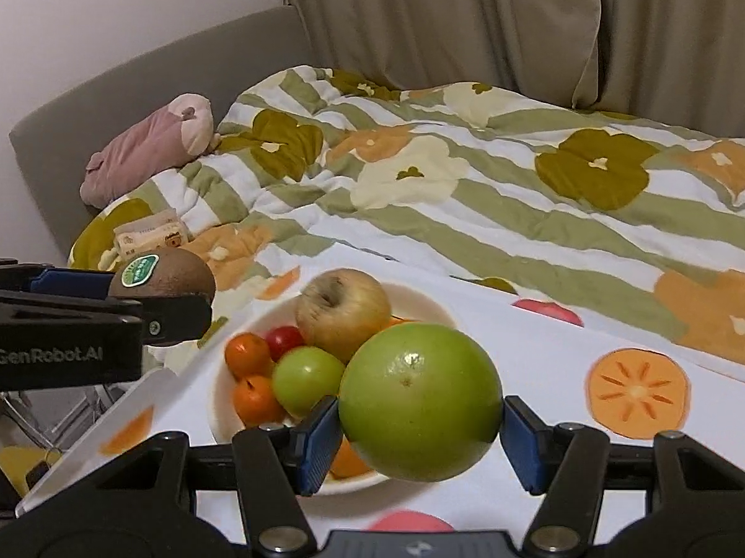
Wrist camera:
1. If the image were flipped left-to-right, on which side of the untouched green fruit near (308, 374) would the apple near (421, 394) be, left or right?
left
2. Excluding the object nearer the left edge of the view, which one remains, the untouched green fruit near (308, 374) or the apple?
the apple
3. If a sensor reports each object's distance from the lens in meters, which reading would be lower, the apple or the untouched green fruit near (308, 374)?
the apple
